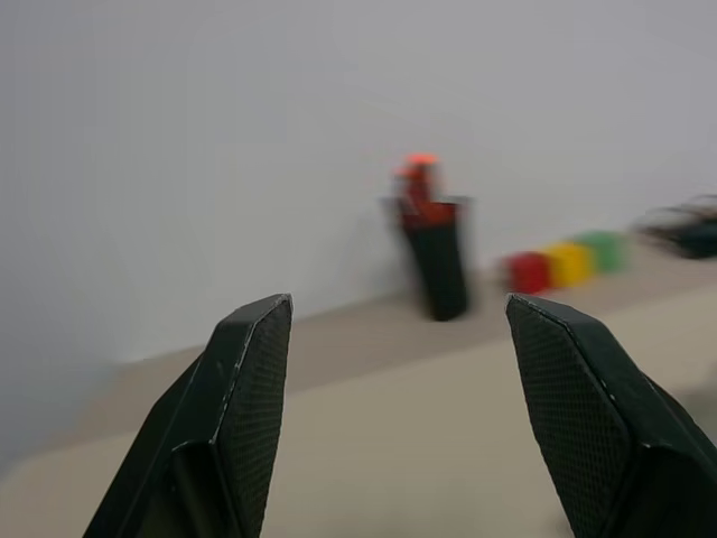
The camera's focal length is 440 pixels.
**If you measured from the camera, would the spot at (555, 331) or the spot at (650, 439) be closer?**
spot at (650, 439)

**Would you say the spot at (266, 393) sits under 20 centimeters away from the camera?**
yep

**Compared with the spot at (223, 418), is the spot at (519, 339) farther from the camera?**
yep

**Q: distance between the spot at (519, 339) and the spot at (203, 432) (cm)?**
7

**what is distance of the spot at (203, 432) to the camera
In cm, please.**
6

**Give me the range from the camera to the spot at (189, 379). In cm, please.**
7

